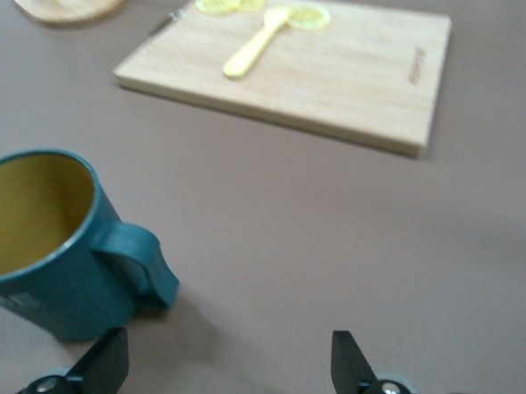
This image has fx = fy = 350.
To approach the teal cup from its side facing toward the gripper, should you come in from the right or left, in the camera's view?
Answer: Right.
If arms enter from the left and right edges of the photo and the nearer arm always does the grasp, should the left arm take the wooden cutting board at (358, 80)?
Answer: No.
